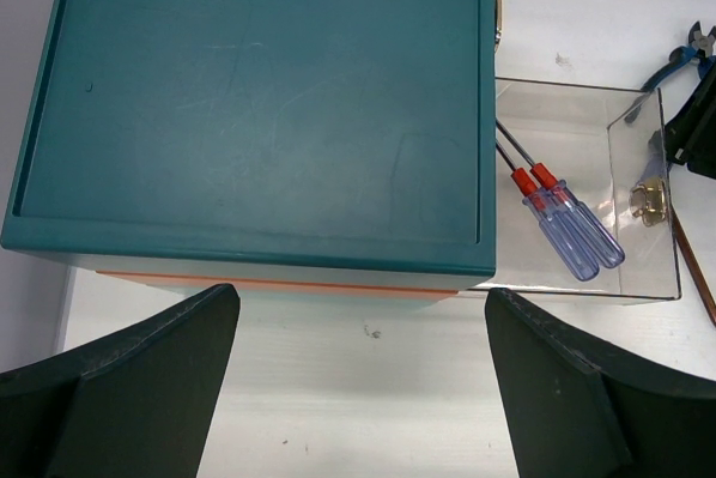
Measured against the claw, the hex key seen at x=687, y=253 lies right.
